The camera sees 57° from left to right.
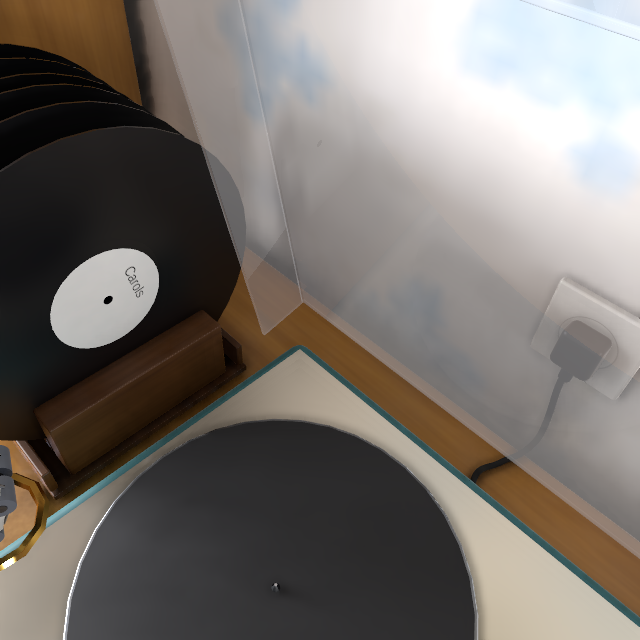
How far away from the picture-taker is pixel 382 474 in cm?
47.1

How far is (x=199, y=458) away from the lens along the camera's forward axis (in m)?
0.473

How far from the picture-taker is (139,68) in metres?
0.811

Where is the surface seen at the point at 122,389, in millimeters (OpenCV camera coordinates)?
(-178, 62, 531)

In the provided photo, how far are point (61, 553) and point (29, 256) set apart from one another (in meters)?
0.215

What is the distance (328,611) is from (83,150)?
355 millimetres

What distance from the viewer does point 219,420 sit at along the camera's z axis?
51.1cm

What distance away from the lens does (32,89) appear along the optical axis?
44.0cm

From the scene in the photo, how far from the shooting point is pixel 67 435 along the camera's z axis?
0.512 m

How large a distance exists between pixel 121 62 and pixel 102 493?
55.9cm

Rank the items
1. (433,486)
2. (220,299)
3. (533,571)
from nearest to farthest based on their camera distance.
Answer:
(533,571)
(433,486)
(220,299)

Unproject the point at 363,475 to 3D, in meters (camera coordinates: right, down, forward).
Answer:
(0.035, 0.124, 0.470)

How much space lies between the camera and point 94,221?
443 mm

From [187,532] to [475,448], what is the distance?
0.306m

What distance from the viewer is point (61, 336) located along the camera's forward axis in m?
0.485

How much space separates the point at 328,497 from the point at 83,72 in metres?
0.422

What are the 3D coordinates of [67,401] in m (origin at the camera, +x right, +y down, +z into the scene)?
(-0.220, 0.071, 0.515)

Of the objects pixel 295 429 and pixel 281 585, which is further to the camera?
pixel 295 429

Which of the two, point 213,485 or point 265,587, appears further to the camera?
point 213,485

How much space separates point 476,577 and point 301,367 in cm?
23.1

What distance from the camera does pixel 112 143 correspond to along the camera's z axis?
41.7cm

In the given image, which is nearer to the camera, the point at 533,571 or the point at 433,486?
the point at 533,571

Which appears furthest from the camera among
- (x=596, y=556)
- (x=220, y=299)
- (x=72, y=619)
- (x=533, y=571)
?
(x=220, y=299)
